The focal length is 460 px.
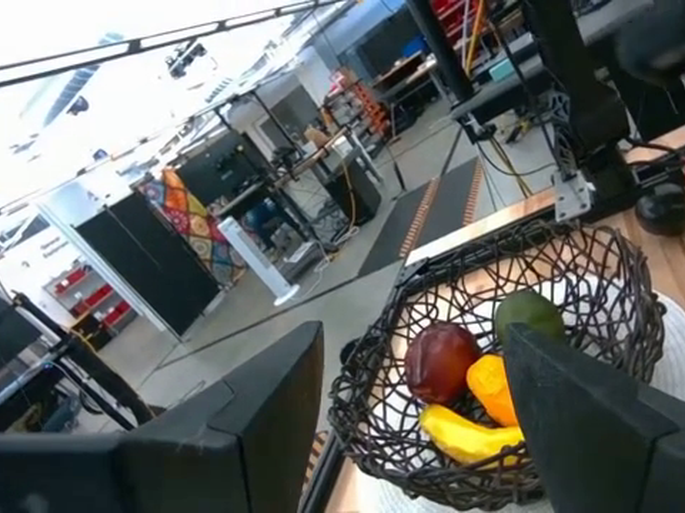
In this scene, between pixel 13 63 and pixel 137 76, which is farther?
pixel 137 76

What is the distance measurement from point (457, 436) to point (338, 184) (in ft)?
13.772

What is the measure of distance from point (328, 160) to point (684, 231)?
420.2cm

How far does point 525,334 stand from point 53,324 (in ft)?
10.880

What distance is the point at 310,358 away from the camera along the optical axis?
0.293ft

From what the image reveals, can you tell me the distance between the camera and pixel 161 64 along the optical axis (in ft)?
16.439

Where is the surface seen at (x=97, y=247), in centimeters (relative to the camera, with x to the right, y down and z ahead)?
(-242.3, -9.0, 474.7)

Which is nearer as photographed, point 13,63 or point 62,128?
point 13,63

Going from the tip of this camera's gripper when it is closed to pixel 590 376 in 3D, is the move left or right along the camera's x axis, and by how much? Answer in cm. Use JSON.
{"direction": "right", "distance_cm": 2.3}

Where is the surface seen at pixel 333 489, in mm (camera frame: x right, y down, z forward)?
(-10, 258, 509)

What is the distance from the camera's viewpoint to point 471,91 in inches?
41.05

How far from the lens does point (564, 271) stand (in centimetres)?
52.1

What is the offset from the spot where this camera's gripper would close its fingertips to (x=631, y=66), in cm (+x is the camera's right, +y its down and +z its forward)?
(14.6, -12.8, 14.1)

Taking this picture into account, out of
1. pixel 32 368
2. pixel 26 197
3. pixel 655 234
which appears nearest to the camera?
pixel 655 234

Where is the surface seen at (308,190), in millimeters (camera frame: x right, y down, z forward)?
(-329, -668, 4713)

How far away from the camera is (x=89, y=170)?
4923 millimetres

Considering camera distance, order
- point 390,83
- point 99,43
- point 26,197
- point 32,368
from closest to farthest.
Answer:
point 32,368 < point 99,43 < point 26,197 < point 390,83

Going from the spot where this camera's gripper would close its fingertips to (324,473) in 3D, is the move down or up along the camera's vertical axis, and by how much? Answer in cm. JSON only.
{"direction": "down", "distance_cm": 22.5}

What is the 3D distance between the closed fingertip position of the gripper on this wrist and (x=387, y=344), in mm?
561

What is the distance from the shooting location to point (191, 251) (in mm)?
5380

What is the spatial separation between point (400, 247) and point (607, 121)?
2954mm

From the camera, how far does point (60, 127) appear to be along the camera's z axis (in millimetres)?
4693

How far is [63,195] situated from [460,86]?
486.7 centimetres

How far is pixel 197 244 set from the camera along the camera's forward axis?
210.21 inches

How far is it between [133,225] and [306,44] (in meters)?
2.738

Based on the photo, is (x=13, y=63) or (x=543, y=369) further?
(x=13, y=63)

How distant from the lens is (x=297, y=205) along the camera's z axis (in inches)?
179.94
